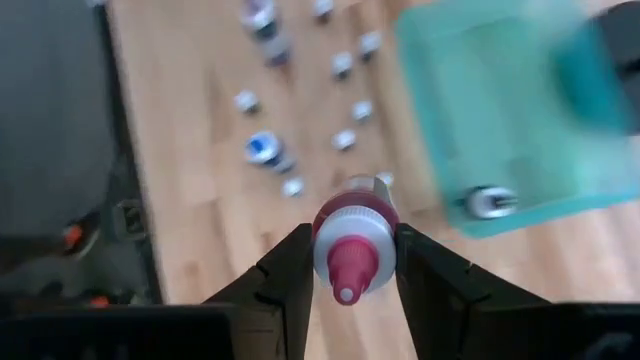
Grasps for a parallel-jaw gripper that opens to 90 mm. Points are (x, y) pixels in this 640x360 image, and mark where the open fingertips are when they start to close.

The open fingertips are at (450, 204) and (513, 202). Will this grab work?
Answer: Yes

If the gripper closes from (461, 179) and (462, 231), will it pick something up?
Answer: No

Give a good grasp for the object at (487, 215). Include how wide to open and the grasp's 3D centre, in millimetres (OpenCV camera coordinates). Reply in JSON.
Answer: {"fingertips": [[479, 178], [484, 230]], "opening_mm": 51, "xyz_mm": [153, 22, 317]}

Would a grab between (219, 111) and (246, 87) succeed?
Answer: No

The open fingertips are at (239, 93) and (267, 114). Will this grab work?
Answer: Yes

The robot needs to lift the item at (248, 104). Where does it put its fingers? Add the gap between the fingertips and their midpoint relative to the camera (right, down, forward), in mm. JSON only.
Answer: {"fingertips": [[242, 118], [261, 96]], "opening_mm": 37, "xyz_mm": [-92, -94, 409]}

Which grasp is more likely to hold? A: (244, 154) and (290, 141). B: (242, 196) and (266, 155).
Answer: A

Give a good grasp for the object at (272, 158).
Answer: [[255, 171], [283, 133]]

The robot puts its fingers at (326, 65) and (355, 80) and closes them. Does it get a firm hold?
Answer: Yes

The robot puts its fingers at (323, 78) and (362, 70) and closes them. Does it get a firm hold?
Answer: Yes

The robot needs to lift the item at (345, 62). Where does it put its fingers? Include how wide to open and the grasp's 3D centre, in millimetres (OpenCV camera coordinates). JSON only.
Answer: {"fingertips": [[325, 61], [360, 80]], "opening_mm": 50, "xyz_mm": [22, -138, 404]}

